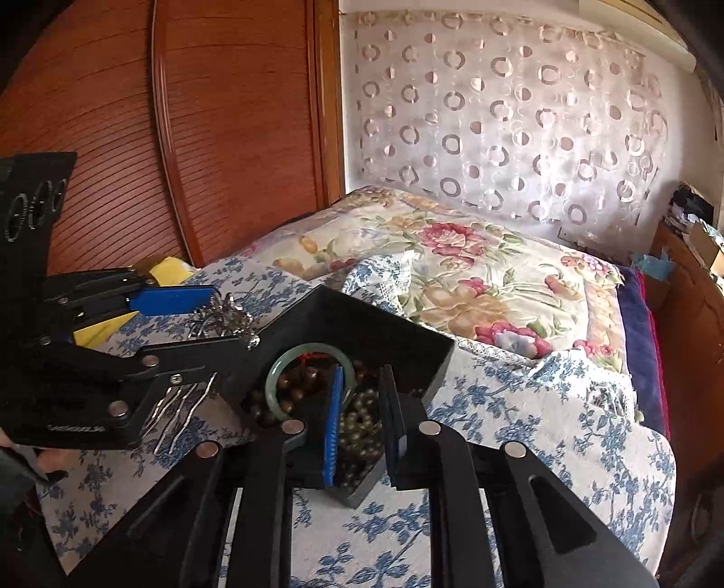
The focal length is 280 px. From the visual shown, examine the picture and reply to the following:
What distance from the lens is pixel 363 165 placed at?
2099mm

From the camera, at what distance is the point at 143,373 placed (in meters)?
0.081

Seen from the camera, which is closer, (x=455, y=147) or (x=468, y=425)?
(x=468, y=425)

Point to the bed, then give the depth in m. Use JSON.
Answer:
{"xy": [565, 434], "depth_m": 0.170}

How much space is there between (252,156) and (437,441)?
1114 mm

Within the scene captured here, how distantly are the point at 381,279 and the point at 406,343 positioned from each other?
564mm

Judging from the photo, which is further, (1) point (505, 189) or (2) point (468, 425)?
(1) point (505, 189)

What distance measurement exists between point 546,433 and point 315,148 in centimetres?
133.1

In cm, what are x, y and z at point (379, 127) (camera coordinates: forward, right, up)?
(182.6, 14.2, 136.0)

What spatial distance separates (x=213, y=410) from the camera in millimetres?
210

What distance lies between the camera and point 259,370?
213mm

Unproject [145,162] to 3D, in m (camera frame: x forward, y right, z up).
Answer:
(0.571, -0.657, 0.435)

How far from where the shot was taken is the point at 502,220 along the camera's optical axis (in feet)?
5.746

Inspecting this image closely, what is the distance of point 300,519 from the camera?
144 millimetres

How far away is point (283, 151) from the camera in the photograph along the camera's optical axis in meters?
1.011

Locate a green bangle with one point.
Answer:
(276, 375)

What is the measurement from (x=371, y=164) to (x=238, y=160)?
56.95 inches

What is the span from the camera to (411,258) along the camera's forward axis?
907 mm

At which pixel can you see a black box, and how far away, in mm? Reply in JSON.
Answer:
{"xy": [398, 343], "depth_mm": 215}
